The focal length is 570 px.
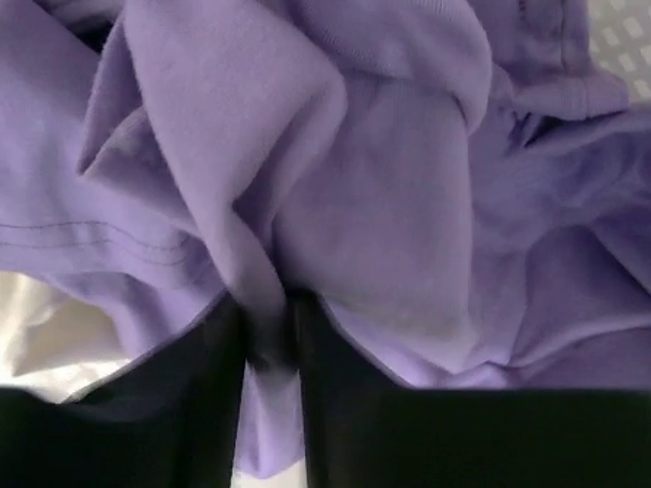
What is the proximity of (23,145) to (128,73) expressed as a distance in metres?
0.03

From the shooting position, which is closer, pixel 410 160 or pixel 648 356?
pixel 410 160

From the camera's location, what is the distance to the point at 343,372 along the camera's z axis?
0.291 feet

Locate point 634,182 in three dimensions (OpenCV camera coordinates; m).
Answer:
(0.107, -0.022, 0.201)

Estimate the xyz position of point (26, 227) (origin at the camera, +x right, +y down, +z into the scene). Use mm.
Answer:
(-76, -4, 140)

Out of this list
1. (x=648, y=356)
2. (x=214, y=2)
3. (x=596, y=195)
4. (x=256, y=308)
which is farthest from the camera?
(x=596, y=195)

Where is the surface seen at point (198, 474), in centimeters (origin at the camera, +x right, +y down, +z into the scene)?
(-1.6, 3.0, 7.4)

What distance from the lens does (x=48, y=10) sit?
151 millimetres

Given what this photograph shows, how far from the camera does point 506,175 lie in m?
0.20

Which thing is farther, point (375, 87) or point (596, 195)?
point (596, 195)

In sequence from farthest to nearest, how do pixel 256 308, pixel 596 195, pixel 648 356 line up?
pixel 596 195 > pixel 648 356 > pixel 256 308

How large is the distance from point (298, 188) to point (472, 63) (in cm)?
4.1

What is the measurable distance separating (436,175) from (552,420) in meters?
0.09

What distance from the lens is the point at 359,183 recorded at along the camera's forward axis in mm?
118

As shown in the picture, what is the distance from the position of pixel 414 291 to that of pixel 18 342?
12.4 cm

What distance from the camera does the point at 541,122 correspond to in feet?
0.59

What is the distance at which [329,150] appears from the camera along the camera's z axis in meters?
0.11

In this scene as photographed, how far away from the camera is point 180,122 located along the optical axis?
0.333 ft

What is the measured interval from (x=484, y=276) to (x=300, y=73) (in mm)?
130

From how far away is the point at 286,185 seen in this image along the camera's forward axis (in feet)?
0.36

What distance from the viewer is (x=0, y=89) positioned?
125mm

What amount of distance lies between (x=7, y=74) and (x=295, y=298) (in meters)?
0.08
